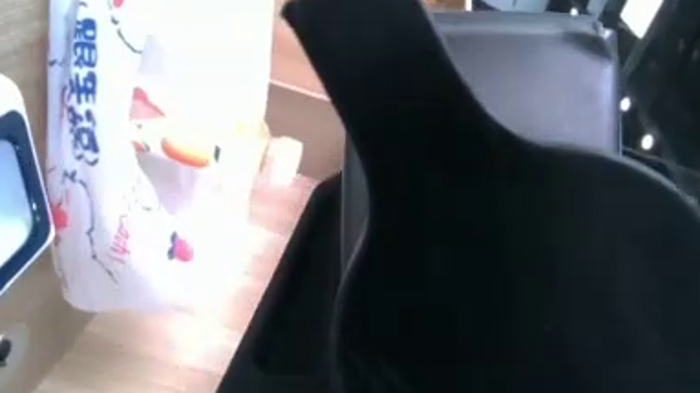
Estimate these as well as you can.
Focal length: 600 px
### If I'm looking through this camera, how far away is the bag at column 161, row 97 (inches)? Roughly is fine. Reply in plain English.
Looking through the camera, the bag at column 161, row 97 is about 20 inches away.

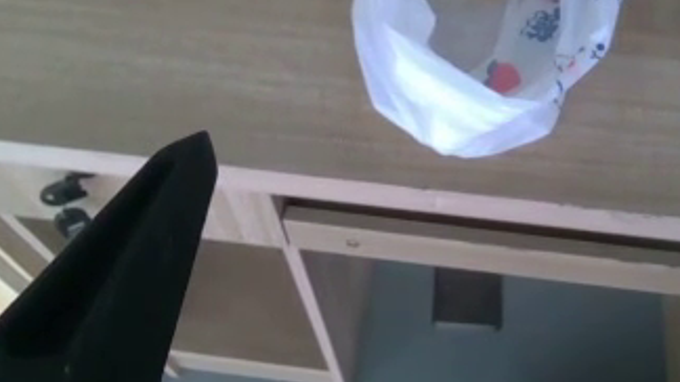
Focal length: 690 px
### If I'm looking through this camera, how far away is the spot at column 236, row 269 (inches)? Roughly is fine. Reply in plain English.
Looking through the camera, the spot at column 236, row 269 is about 43 inches away.

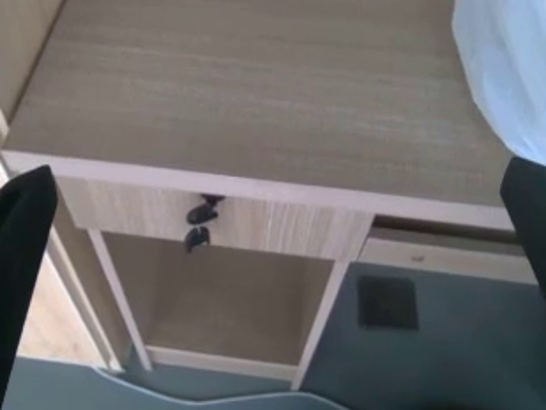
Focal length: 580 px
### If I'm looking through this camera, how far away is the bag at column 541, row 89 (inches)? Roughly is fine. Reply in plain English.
Looking through the camera, the bag at column 541, row 89 is about 17 inches away.

